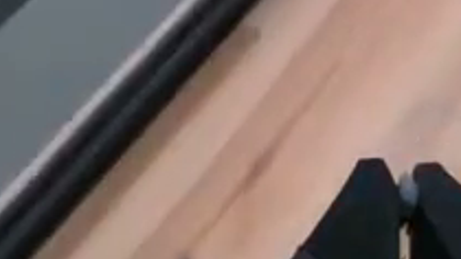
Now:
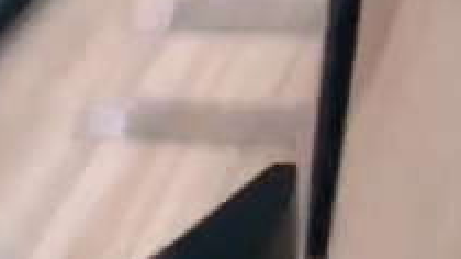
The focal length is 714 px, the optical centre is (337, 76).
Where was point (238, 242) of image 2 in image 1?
on the gripper
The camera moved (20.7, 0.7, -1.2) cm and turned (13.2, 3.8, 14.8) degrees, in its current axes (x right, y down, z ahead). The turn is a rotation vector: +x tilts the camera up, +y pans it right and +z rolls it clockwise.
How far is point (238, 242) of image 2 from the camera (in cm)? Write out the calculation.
In image 1: it moves with the camera, so can't triangulate
Depth: about 7.8 cm
